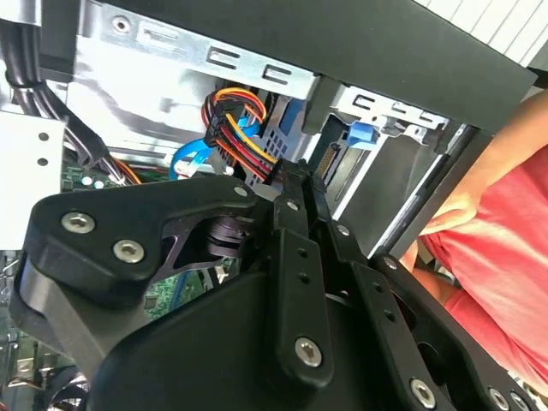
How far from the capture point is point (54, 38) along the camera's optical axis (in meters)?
0.095

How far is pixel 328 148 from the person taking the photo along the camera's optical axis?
0.189m

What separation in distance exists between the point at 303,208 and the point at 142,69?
21.4 centimetres

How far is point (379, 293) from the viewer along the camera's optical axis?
91 mm

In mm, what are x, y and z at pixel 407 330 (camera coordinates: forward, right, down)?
(81, 32, 30)

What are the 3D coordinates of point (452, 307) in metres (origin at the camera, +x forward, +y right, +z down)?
(0.726, 0.388, 0.224)

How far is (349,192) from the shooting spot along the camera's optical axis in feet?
0.696

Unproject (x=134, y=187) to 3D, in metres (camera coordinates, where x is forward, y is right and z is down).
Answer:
(0.087, -0.036, -0.004)

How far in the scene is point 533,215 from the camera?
0.577 m

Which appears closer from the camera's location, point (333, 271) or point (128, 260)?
point (128, 260)

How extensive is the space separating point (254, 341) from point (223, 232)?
47 mm

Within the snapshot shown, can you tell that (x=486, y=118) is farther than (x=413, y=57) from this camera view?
Yes

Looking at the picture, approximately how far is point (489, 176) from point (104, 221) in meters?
0.541

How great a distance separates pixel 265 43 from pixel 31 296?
10.1 cm

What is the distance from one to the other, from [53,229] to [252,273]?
4.4 cm

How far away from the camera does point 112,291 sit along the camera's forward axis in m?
0.065

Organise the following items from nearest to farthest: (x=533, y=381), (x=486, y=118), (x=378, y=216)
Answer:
(x=486, y=118) < (x=378, y=216) < (x=533, y=381)

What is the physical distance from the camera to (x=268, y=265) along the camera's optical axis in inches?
3.48

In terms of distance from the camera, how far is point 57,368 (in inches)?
13.72

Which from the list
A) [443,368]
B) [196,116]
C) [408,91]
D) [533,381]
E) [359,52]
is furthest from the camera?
[533,381]

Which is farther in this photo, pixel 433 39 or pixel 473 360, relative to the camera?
pixel 433 39

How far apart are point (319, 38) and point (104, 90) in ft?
0.682

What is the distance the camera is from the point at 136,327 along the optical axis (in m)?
0.067
